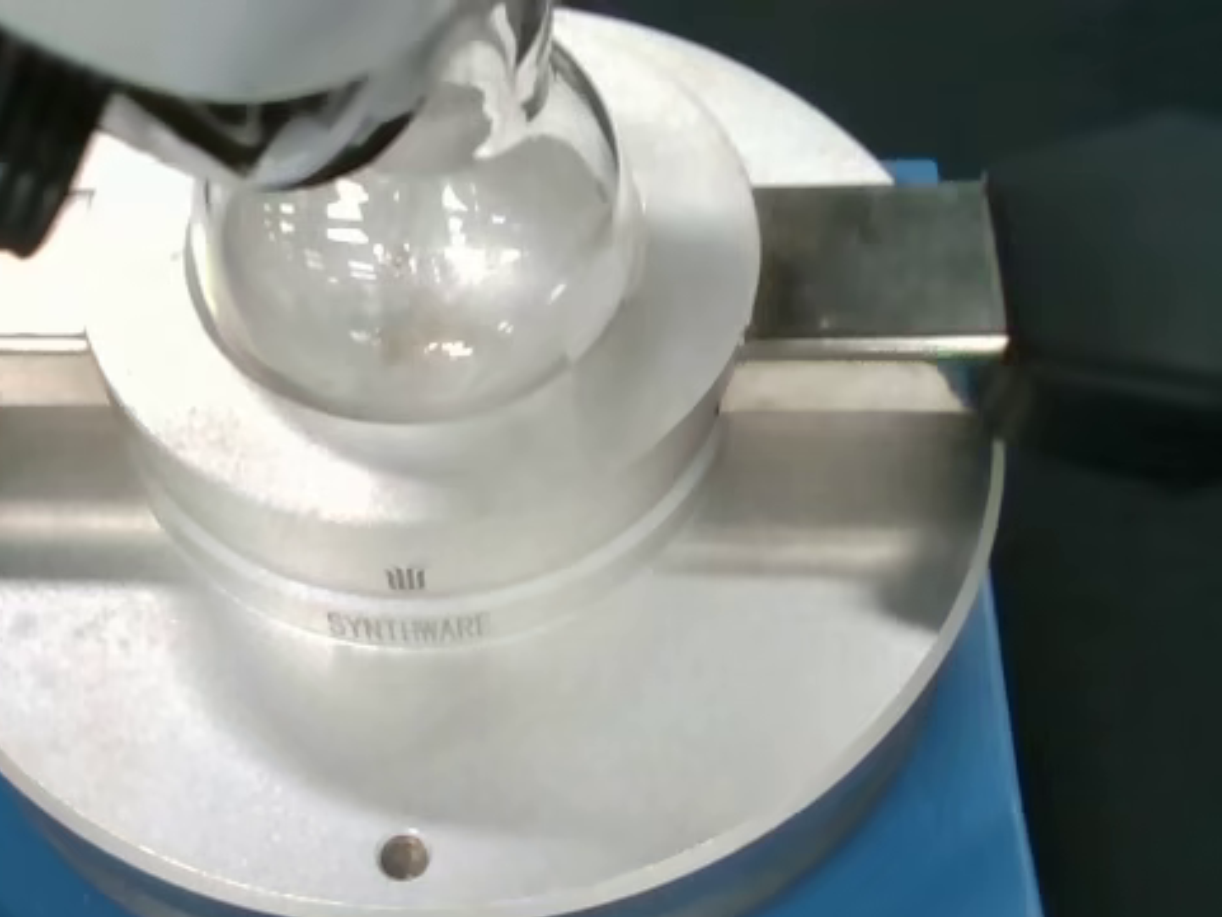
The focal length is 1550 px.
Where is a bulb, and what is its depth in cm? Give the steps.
Pixel: (428, 285)
Endpoints: (236, 362), (617, 152)
Size in the image = √((617 - 236)² + (362 - 152)²) = 435 px
Actual size ≈ 5.0 cm
Depth = focal length · actual size / size in the image = 1550 · 5.0 / 435 = 17.8 cm
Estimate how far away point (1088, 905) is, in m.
0.258
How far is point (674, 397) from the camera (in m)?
0.177
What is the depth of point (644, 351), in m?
0.179
